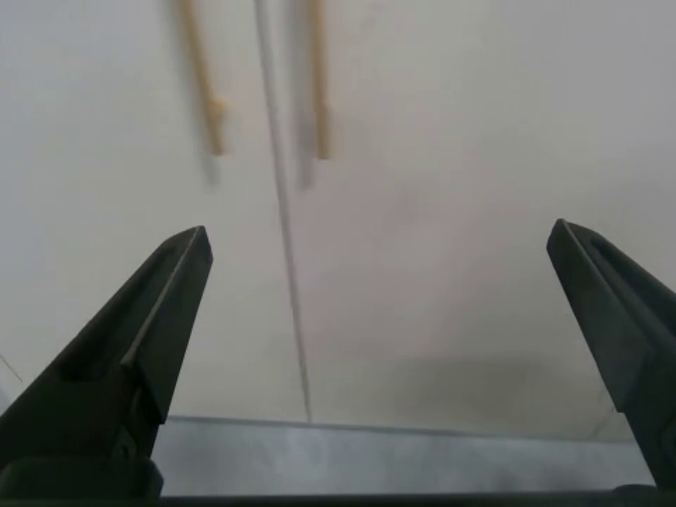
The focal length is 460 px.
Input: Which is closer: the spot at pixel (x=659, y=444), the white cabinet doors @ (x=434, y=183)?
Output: spot at pixel (x=659, y=444)
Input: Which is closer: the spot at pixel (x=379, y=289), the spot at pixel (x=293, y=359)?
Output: spot at pixel (x=379, y=289)
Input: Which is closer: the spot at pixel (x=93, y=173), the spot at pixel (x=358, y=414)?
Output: spot at pixel (x=93, y=173)
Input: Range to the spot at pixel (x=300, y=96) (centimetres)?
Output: 33.9
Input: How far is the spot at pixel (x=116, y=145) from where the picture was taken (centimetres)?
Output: 37.7
